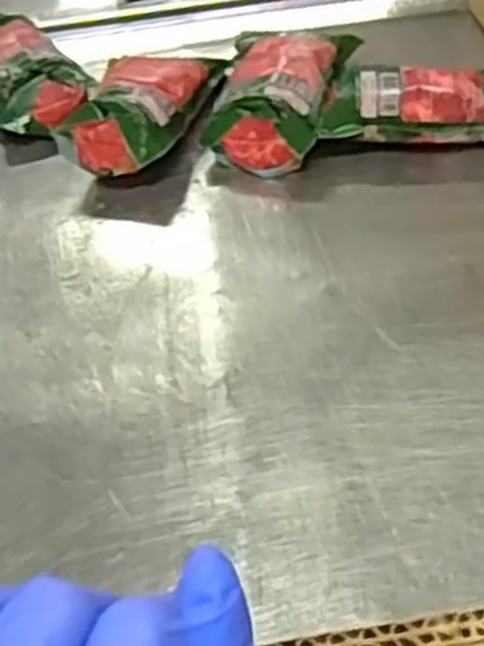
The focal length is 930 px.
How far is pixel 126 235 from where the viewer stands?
984mm

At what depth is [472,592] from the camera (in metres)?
0.667

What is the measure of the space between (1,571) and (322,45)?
0.647 m

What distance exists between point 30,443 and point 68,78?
1.553ft

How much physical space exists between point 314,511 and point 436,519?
0.094 metres

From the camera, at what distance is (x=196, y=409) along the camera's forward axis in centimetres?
80.6

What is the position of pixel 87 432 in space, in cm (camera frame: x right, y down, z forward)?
(-12.9, 9.2, 81.0)

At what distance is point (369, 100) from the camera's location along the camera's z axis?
3.217ft

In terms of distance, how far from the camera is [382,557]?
0.696m

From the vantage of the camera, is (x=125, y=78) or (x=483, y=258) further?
(x=125, y=78)

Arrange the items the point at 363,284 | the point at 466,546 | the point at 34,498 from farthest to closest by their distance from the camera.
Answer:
1. the point at 363,284
2. the point at 34,498
3. the point at 466,546

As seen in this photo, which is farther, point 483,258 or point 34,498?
point 483,258

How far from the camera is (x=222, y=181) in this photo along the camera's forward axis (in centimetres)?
100.8

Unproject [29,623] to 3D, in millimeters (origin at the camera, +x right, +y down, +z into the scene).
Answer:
(-36, 52, 169)

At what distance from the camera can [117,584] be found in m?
0.722

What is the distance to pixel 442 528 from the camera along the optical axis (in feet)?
2.316

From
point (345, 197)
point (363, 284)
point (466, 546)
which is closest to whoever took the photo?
point (466, 546)

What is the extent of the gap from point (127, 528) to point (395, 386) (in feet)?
0.812

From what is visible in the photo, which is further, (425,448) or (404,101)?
(404,101)

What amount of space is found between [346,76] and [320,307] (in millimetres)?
290

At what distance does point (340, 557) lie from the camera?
70.2cm

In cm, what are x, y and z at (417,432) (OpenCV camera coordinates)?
(14.6, 9.1, 76.5)

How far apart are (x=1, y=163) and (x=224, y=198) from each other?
0.280 meters
